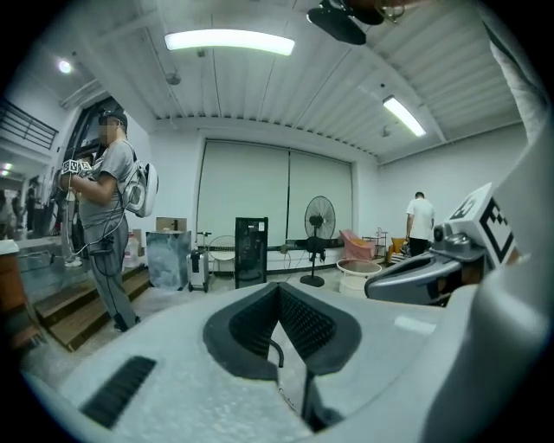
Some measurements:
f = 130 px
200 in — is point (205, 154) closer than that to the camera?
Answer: Yes.
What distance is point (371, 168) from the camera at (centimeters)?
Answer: 310.2 cm.
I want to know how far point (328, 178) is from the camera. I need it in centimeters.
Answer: 296.6 cm.
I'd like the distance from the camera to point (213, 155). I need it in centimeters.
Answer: 231.5 cm.
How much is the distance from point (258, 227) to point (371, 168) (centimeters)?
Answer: 363.3 cm.
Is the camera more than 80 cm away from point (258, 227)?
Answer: Yes.
